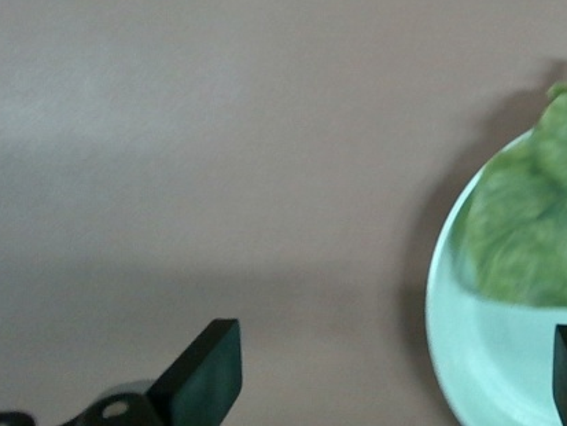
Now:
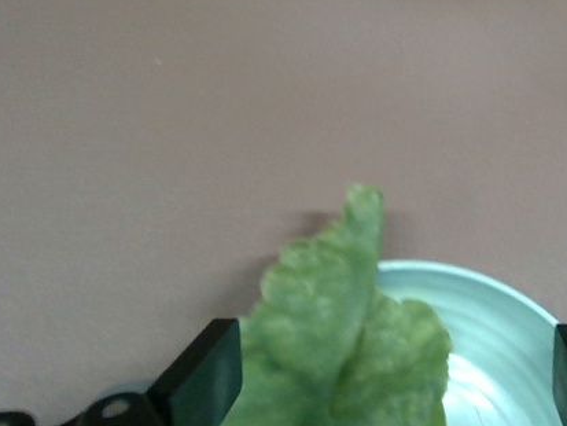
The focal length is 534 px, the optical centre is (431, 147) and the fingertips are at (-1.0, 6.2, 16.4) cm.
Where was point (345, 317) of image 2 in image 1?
out of view
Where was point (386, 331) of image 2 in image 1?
out of view
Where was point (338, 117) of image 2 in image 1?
out of view
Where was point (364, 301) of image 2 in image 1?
out of view
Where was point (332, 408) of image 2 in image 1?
[564, 204]
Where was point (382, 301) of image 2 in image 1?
out of view
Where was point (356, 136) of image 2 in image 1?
out of view
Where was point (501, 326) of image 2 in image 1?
out of view
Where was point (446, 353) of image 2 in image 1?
out of view
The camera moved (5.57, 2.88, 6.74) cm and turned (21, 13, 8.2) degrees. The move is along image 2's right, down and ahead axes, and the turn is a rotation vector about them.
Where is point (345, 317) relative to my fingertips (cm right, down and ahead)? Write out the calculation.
Match in image 1: out of view, so can't triangulate
Depth ~ 18.9 cm
Right of the camera = (x - centre x) * depth / focal length = (345 - 431) * 18.9 / 534 = -3.0 cm
Down from the camera = (y - centre y) * depth / focal length = (317 - 147) * 18.9 / 534 = 6.0 cm
From the fingertips = (right, down, depth) - fingertips = (-3.0, 6.0, 18.9) - (-1.0, 6.2, 16.4) = (-2.0, -0.2, 2.5) cm
Would the fingertips close on that exact spot? no
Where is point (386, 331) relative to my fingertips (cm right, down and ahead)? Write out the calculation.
Match in image 1: out of view, so can't triangulate
Depth ~ 21.0 cm
Right of the camera = (x - centre x) * depth / focal length = (386 - 431) * 21.0 / 534 = -1.8 cm
Down from the camera = (y - centre y) * depth / focal length = (331 - 147) * 21.0 / 534 = 7.2 cm
From the fingertips = (right, down, depth) - fingertips = (-1.8, 7.2, 21.0) - (-1.0, 6.2, 16.4) = (-0.8, 1.0, 4.6) cm
Would the fingertips close on that exact spot? no
